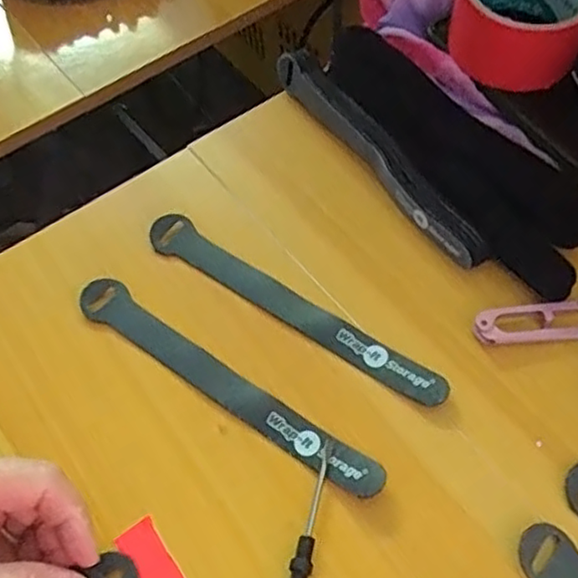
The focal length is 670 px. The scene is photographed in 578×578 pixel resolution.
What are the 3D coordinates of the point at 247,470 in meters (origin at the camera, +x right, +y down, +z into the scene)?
(-0.021, 0.090, 0.329)

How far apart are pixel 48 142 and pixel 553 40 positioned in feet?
2.822

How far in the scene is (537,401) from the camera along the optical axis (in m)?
0.341

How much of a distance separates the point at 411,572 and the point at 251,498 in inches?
3.17

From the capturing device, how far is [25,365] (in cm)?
37.7

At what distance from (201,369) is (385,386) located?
10.0 cm

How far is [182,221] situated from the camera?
0.417m

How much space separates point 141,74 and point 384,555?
0.451 metres

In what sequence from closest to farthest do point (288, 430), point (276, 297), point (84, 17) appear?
1. point (288, 430)
2. point (276, 297)
3. point (84, 17)

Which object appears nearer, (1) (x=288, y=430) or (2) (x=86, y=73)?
(1) (x=288, y=430)

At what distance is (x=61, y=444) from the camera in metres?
0.352

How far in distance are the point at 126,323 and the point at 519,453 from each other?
0.221 meters

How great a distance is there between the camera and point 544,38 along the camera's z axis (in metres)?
0.413

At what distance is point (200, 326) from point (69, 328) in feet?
0.250

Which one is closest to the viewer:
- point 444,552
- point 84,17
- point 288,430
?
point 444,552

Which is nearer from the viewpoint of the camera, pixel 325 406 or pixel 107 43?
pixel 325 406

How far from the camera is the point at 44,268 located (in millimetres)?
406

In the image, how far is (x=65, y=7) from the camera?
25.40 inches

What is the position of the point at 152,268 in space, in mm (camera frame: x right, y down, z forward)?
(-82, -12, 399)

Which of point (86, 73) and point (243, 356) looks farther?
point (86, 73)

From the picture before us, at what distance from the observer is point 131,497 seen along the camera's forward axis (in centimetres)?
33.0

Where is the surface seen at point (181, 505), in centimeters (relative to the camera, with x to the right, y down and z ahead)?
(-5.2, 10.5, 32.2)

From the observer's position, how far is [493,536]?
303 millimetres
